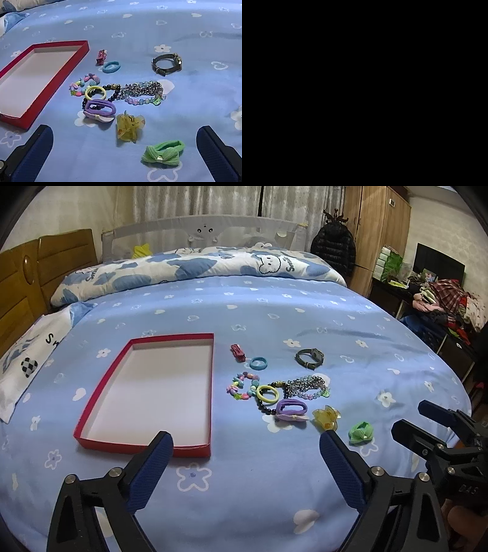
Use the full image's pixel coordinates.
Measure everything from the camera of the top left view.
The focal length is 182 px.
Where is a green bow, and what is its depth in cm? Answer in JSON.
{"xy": [163, 153], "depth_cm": 19.8}
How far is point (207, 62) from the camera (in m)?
0.351
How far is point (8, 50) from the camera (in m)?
0.596
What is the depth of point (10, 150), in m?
0.233
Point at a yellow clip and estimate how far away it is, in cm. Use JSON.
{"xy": [130, 127], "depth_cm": 23.5}
